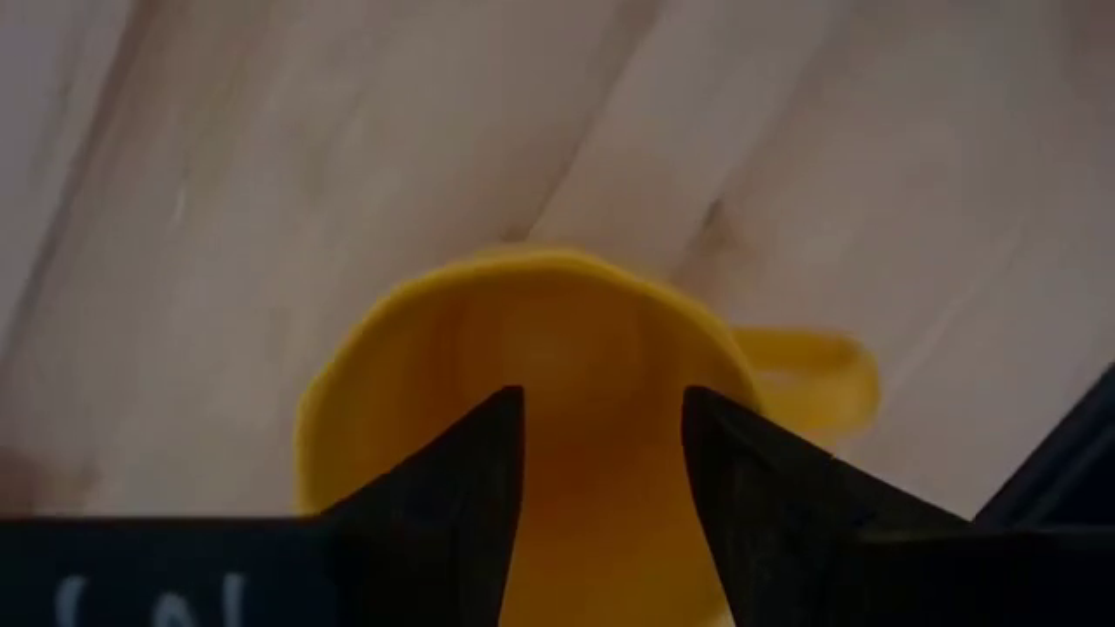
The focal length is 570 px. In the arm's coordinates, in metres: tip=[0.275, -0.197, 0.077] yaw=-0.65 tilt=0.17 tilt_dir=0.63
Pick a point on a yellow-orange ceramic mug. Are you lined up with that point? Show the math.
Yellow-orange ceramic mug: pixel (540, 321)
Going straight down, the gripper lands at: (583, 338)
Gap right in the image ≈ -0.013 m
Gap up in the image ≈ 0.005 m
Image right, in the arm's axes = (cos(yaw), sin(yaw)) = (cos(-0.65), sin(-0.65)) = (0.796, -0.605)
Image up, in the arm's axes = (-sin(yaw), cos(yaw)) = (0.605, 0.796)
Move = gap right × image right + gap up × image up = -0.013 × (0.796, -0.605) + 0.005 × (0.605, 0.796) = (-0.007, 0.012) m
Target = tip + move = (0.275, -0.197) + (-0.007, 0.012) = (0.268, -0.185) m
Distance to move = √((-0.007)² + 0.012²) = 0.014 m
Lined up (within 0.02 m)? 0.014 < 0.02, so yes
